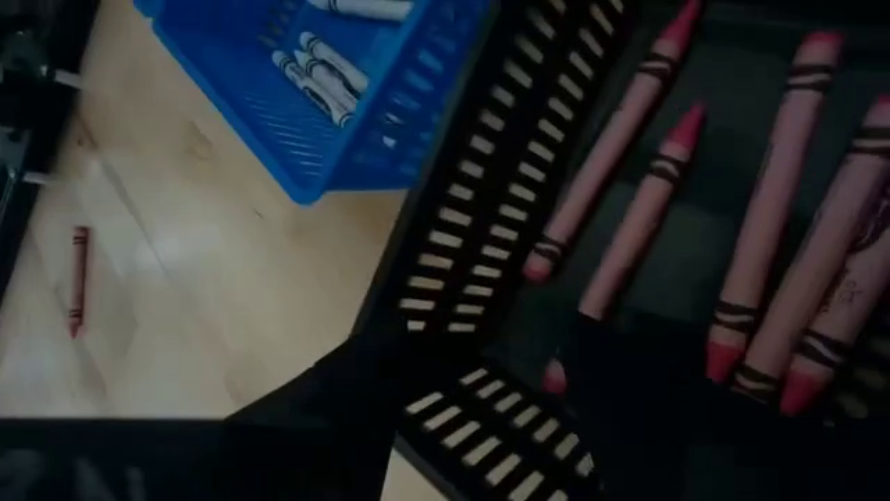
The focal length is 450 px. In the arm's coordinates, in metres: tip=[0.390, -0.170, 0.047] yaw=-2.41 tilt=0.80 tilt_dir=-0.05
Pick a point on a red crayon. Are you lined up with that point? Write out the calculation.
Red crayon: at (857, 187)
Going straight down, the gripper lands at: (558, 333)
Error right in the picture ~ 0.075 m
Error up in the picture ~ 0.031 m
Picture right, in the arm's axes = (cos(yaw), sin(yaw)) = (cos(-2.41), sin(-2.41)) = (-0.744, -0.668)
Picture up, in the arm's axes = (-sin(yaw), cos(yaw)) = (0.668, -0.744)
Move = error right * picture right + error up * picture up = 0.075 * (-0.744, -0.668) + 0.031 * (0.668, -0.744) = (-0.035, -0.073) m
Goal = tip + move = (0.390, -0.170) + (-0.035, -0.073) = (0.355, -0.243) m
Length of the move = sqrt((-0.035)**2 + (-0.073)**2) = 0.081 m
Lined up (within 0.02 m)? 0.081 >= 0.02, so no
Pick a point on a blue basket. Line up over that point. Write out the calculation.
Blue basket: at (220, 35)
Going straight down, the gripper lands at: (558, 333)
Error right in the picture ~ -0.145 m
Error up in the picture ~ 0.142 m
Picture right, in the arm's axes = (cos(yaw), sin(yaw)) = (cos(-2.41), sin(-2.41)) = (-0.744, -0.668)
Picture up, in the arm's axes = (-sin(yaw), cos(yaw)) = (0.668, -0.744)
Move = error right * picture right + error up * picture up = -0.145 * (-0.744, -0.668) + 0.142 * (0.668, -0.744) = (0.203, -0.009) m
Goal = tip + move = (0.390, -0.170) + (0.203, -0.009) = (0.593, -0.179) m
Length of the move = sqrt(0.203**2 + (-0.009)**2) = 0.203 m
Lined up to begin with (within 0.02 m)? 0.203 >= 0.02, so no
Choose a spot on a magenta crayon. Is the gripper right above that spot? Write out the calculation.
Magenta crayon: at (737, 311)
Going straight down, the gripper lands at: (558, 333)
Error right in the picture ~ 0.050 m
Error up in the picture ~ 0.005 m
Picture right, in the arm's axes = (cos(yaw), sin(yaw)) = (cos(-2.41), sin(-2.41)) = (-0.744, -0.668)
Picture up, in the arm's axes = (-sin(yaw), cos(yaw)) = (0.668, -0.744)
Move = error right * picture right + error up * picture up = 0.050 * (-0.744, -0.668) + 0.005 * (0.668, -0.744) = (-0.034, -0.037) m
Goal = tip + move = (0.390, -0.170) + (-0.034, -0.037) = (0.356, -0.207) m
Length of the move = sqrt((-0.034)**2 + (-0.037)**2) = 0.050 m
Lined up (within 0.02 m)? 0.050 >= 0.02, so no
